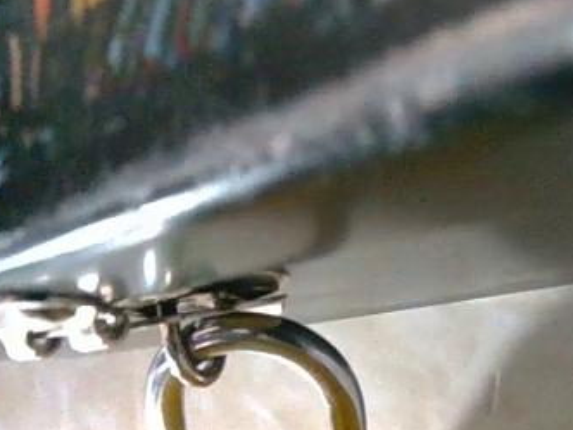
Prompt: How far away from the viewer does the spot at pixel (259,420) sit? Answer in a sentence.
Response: It's about 139 millimeters away.

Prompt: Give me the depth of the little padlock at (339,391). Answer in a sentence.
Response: I'd say 87 millimeters.

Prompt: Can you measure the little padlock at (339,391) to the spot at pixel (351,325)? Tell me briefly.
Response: approx 40 millimeters

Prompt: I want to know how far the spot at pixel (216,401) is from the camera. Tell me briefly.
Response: Looks like 148 millimeters.

